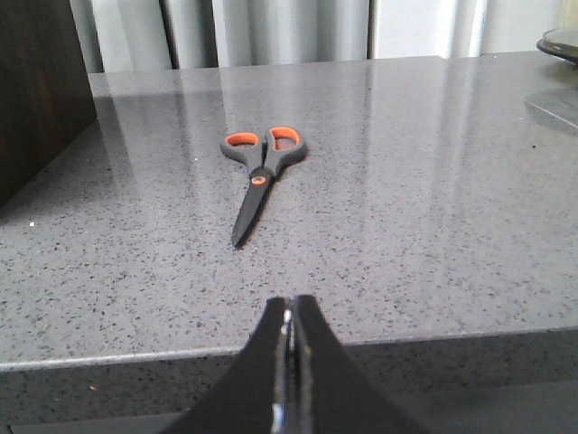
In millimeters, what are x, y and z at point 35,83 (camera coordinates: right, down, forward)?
(-222, -107, 386)

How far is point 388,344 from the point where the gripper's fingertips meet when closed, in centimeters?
10.3

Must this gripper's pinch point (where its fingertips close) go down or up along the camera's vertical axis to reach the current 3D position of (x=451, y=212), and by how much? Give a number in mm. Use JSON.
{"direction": "up", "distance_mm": 28}

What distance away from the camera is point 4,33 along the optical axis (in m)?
0.343

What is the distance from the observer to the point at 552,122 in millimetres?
454

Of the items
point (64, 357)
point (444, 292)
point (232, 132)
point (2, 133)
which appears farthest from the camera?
point (232, 132)

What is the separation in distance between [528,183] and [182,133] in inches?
12.80

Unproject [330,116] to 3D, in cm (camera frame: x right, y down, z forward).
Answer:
(4.3, -10.4, 50.1)

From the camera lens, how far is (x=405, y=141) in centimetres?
42.2

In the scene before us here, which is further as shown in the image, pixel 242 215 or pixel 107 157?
pixel 107 157

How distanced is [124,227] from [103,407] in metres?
0.122

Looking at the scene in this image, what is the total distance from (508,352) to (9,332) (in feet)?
0.785

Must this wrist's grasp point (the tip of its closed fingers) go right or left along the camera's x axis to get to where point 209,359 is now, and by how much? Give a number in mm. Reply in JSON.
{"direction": "left", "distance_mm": 38}

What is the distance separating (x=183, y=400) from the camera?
0.693ft

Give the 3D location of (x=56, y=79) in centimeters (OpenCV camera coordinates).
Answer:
(-22.5, -12.2, 42.5)

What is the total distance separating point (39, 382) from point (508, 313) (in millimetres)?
221

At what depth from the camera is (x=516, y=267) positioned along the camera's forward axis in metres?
0.247

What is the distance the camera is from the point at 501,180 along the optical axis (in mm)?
343

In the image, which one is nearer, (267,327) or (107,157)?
(267,327)

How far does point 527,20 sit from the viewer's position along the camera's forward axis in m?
0.763

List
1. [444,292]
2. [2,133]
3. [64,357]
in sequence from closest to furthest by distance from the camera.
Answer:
[64,357] < [444,292] < [2,133]

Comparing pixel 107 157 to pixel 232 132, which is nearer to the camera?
pixel 107 157

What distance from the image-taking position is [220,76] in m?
0.689

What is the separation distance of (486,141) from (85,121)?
41.3 cm

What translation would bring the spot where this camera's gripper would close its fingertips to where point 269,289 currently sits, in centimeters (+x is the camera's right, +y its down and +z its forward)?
(-1.3, 1.2, 12.0)

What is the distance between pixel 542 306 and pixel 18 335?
0.254 metres

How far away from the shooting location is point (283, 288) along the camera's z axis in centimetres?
23.8
